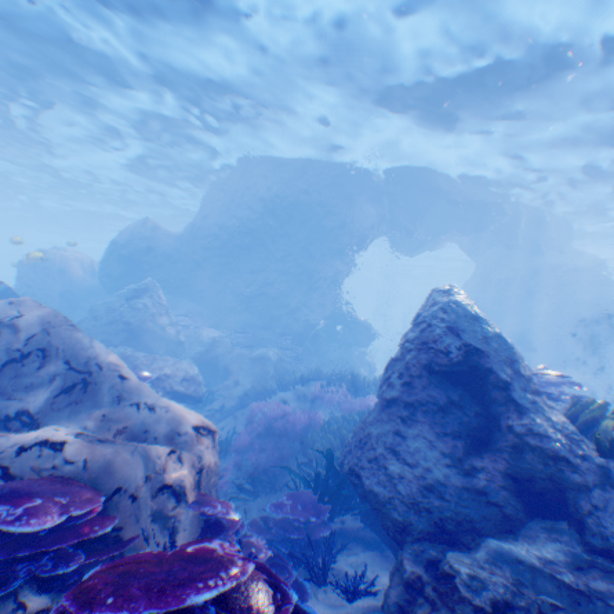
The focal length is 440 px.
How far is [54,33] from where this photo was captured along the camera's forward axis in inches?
579

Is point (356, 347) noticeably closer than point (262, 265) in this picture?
No

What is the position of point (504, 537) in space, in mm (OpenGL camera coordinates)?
(2321, -2697, -5245)

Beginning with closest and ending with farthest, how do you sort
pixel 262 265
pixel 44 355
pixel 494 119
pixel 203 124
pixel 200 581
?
pixel 200 581
pixel 44 355
pixel 494 119
pixel 203 124
pixel 262 265

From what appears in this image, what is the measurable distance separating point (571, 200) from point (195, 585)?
93.4 ft

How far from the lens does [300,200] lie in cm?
2314

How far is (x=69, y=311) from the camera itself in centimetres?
2305

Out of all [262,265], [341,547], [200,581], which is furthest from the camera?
[262,265]

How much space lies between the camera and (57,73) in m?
17.3

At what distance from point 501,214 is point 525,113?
8.68 meters

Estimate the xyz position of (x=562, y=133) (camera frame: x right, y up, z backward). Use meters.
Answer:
(10.30, 7.03, -17.42)

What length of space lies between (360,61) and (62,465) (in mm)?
14426

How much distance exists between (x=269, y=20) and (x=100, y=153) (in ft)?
56.7

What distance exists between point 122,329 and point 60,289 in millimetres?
8896

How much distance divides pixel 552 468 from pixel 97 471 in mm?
5046

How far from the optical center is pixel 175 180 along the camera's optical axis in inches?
1159

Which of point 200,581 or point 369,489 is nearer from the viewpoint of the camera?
point 200,581

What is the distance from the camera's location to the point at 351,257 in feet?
84.6

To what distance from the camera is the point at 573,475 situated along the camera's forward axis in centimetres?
503

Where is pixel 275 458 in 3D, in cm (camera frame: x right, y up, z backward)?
(-85, -411, -1218)

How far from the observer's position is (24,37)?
15149mm

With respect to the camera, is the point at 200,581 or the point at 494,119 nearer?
the point at 200,581

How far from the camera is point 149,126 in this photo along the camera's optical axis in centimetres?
2130
